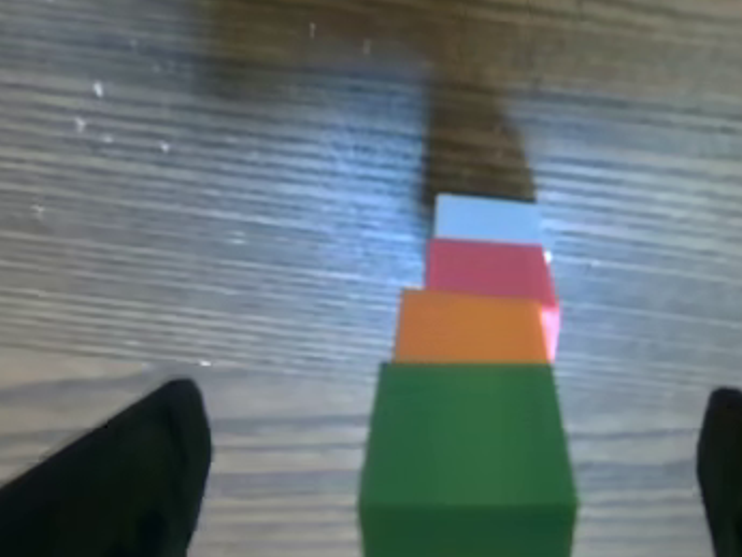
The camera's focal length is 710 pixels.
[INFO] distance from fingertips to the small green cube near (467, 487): 1.6 cm.
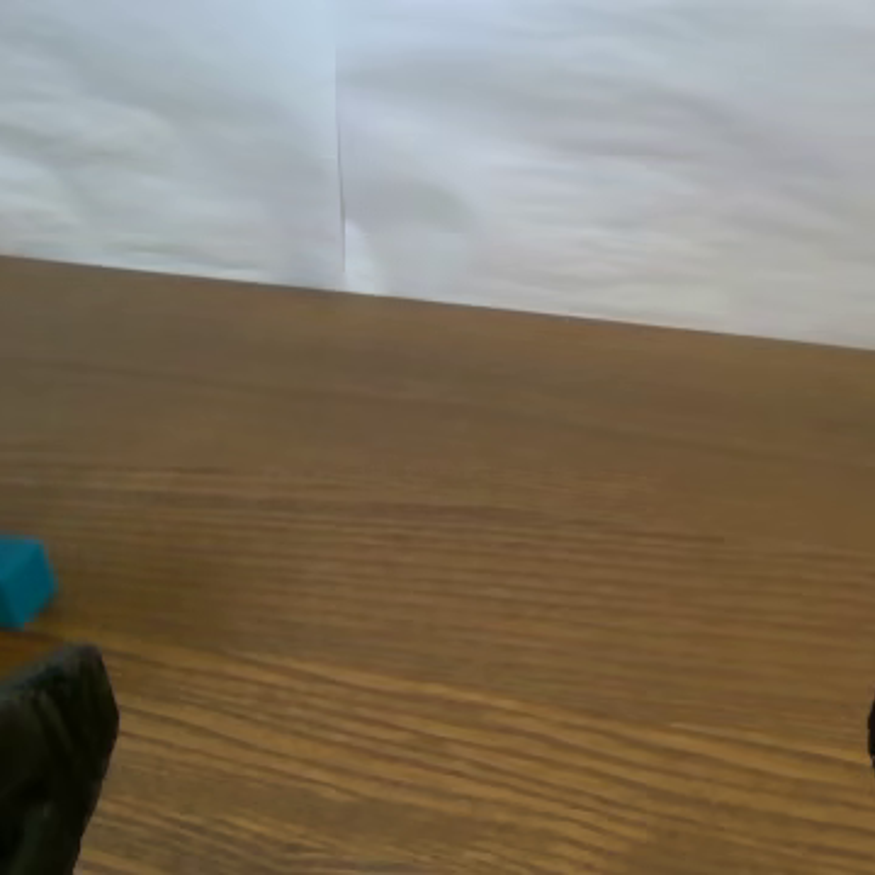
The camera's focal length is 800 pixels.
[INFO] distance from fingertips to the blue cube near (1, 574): 29.9 cm.
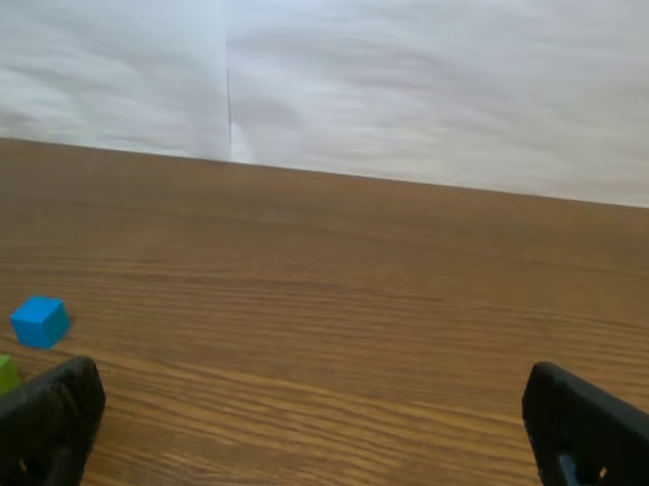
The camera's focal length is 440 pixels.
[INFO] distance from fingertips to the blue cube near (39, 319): 29.9 cm.
